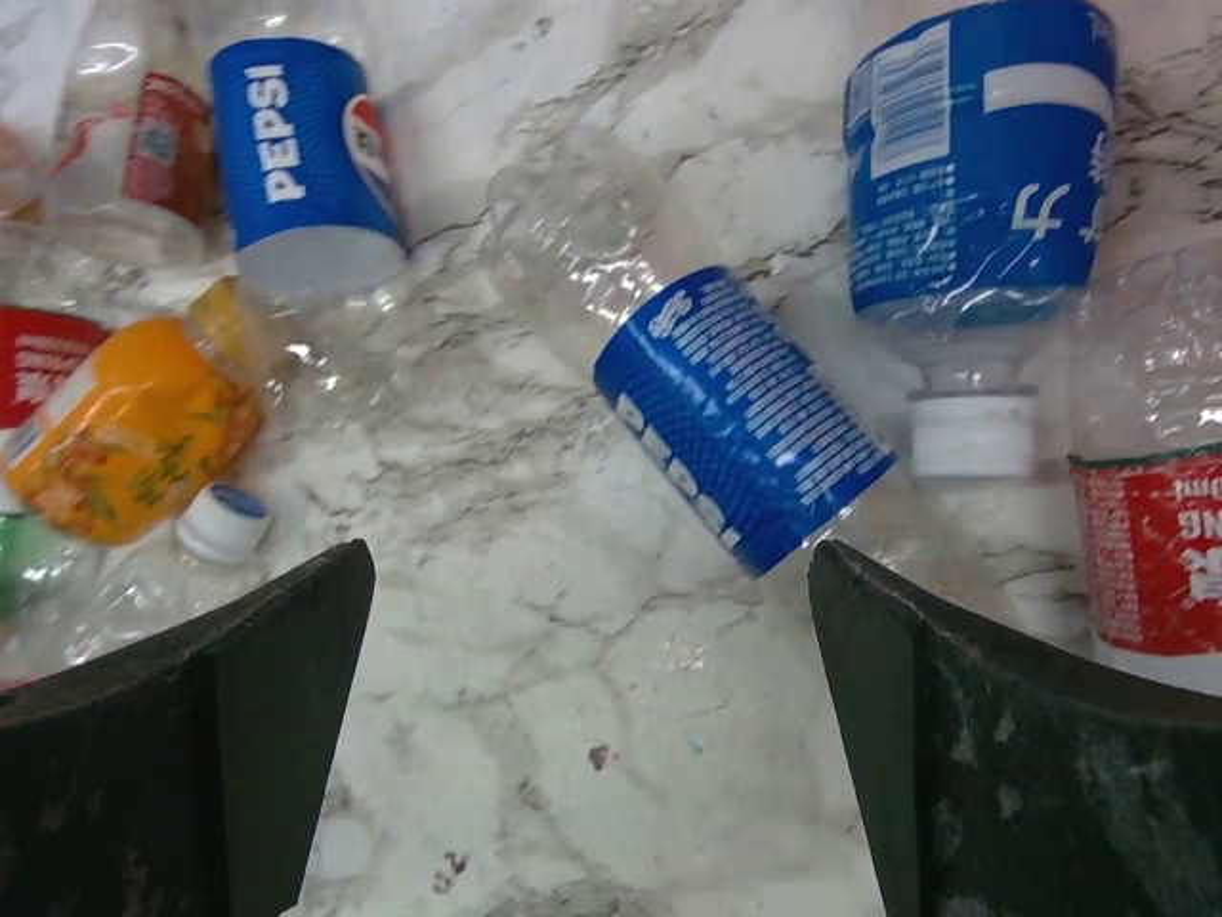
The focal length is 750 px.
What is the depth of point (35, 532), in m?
0.322
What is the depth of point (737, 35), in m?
0.258
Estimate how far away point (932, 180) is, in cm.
18.1
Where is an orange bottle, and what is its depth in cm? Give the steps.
Location: (149, 419)
Endpoints: (49, 520), (247, 322)
Size in the image = sqrt((247 - 49)^2 + (520 - 322)^2) = 280 px
Physical size ≈ 10.8 cm
Depth = focal length * physical size / size in the image = 750 * 10.8 / 280 = 28.9 cm
